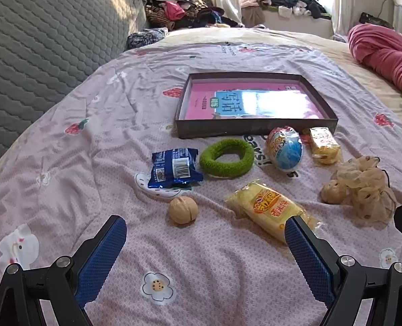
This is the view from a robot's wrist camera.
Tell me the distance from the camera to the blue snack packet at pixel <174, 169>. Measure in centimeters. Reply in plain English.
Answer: Roughly 26.4 cm.
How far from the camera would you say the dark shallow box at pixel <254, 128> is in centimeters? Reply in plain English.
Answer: 34.3 cm or so.
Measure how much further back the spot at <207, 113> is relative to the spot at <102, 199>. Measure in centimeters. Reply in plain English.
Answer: 15.2 cm.
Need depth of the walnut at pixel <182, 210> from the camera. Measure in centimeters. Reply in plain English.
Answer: Close to 21.9 cm.
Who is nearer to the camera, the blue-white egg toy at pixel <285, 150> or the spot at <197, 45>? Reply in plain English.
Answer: The blue-white egg toy at pixel <285, 150>, it seems.
